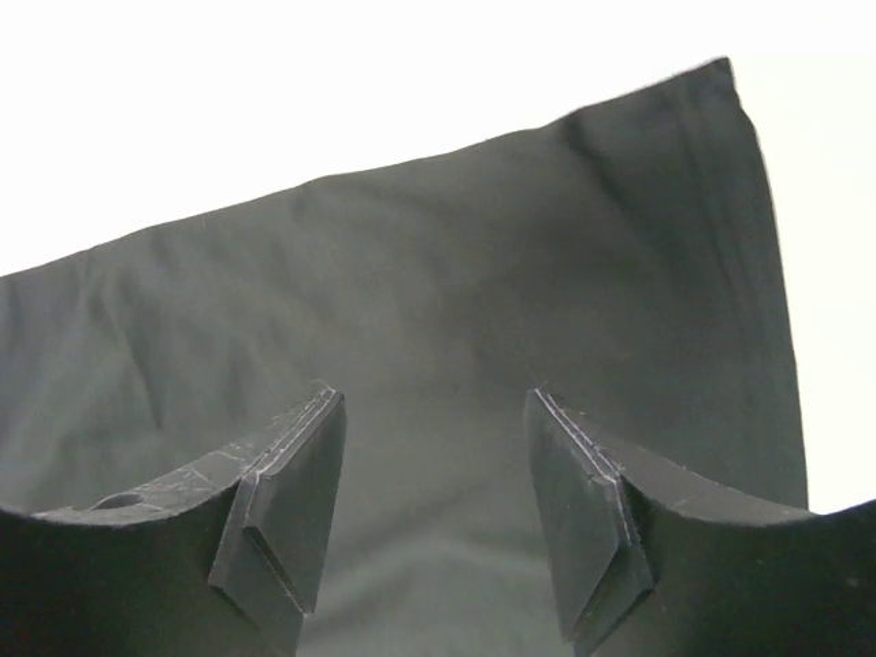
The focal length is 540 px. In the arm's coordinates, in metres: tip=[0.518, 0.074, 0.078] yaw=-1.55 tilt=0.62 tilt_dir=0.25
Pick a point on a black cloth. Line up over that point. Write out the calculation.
Black cloth: pixel (589, 256)
Where the gripper would land: (454, 328)
Offset right in the picture ≈ 0.050 m
Offset up in the picture ≈ 0.030 m
Picture right, in the arm's axes = (cos(yaw), sin(yaw)) = (cos(-1.55), sin(-1.55)) = (0.021, -1.000)
Picture up, in the arm's axes = (-sin(yaw), cos(yaw)) = (1.000, 0.021)
Move = offset right × picture right + offset up × picture up = 0.050 × (0.021, -1.000) + 0.030 × (1.000, 0.021) = (0.031, -0.049) m
Target = tip + move = (0.518, 0.074) + (0.031, -0.049) = (0.549, 0.025) m
Length of the move = √(0.031² + (-0.049)²) = 0.058 m
Lined up before the move (within 0.02 m)? 0.058 ≥ 0.02, so no
